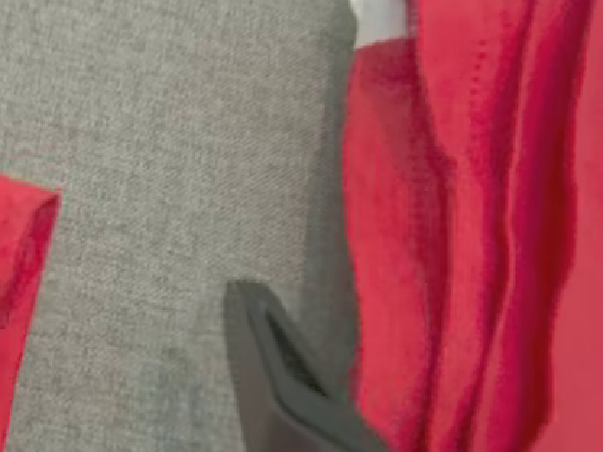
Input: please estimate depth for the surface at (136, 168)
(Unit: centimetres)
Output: 14.5cm
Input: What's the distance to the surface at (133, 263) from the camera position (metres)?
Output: 0.138m
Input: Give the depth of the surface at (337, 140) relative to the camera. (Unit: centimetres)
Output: 17.2cm
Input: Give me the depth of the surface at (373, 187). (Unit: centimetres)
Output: 14.4cm
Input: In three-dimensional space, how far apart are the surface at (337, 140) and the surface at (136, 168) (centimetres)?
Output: 4.9cm
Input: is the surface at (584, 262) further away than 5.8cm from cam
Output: Yes
